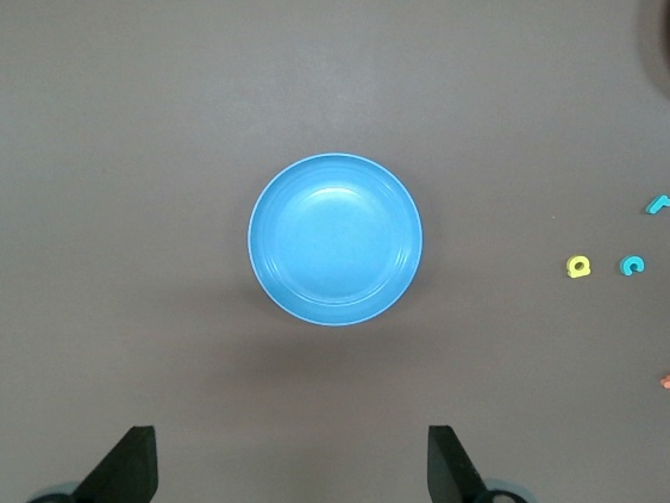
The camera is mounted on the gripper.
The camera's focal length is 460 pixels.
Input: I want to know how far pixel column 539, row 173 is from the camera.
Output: It's roughly 54.3 centimetres from the lens.
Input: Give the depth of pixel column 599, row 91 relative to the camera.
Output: It's about 53.0 centimetres away.
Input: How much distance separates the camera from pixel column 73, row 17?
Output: Depth: 50.0 centimetres.
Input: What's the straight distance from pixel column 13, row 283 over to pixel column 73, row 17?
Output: I get 31.5 centimetres.
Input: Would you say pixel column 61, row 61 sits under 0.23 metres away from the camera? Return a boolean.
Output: False
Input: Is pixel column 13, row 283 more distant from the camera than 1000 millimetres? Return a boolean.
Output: False
